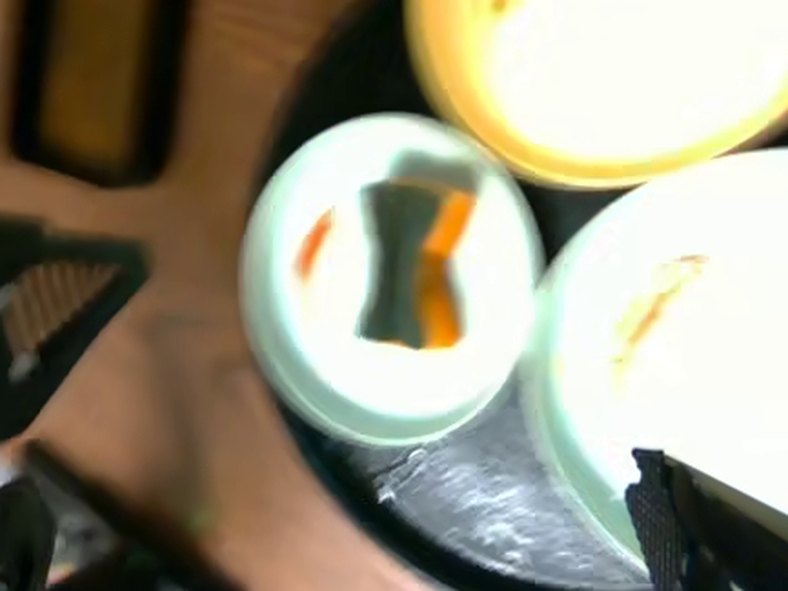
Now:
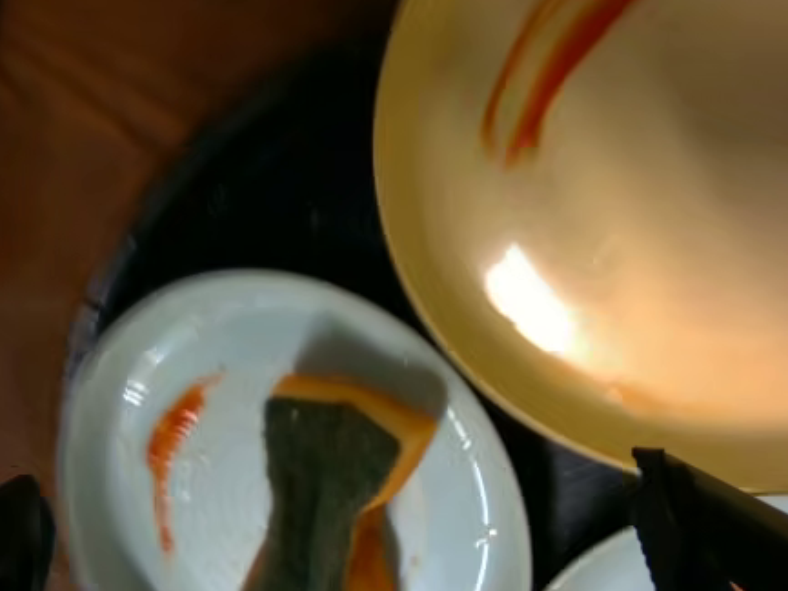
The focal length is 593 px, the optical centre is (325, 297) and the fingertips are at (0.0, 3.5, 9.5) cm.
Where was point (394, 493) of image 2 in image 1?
[449, 239]
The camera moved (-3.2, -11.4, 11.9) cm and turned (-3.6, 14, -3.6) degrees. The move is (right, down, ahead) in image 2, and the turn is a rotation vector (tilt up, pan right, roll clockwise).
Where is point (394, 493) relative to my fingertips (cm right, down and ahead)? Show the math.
Same point in image 1: (449, 239)
Lens distortion: small
With the camera's turn undone = (449, 239) rotated by (3.6, -14, 3.6) degrees = (307, 206)
Shift in y = 206 - 493 = -287 px
Pixels from centre = 206 - 297 = -91 px
Depth = (focal length * move down - pixels from centre * move ahead) / shift = (593 * (-11.4) - (-91) * 11.9) / (-287) = (-6760.2 - (-1082.9)) / (-287) = -5677.3 / (-287) = 19.8 cm
Right of the camera = (x - centre x) * depth / focal length = (394 - 325) * 19.8 / 593 = 2.3 cm
Down from the camera = (y - centre y) * depth / focal length = (493 - 297) * 19.8 / 593 = 6.5 cm
Offset = (right, down, depth) - fingertips = (2.3, 6.5, 19.8) - (0.0, 3.5, 9.5) = (2.3, 3.0, 10.3) cm
If I closed now, would that point be between the fingertips? no
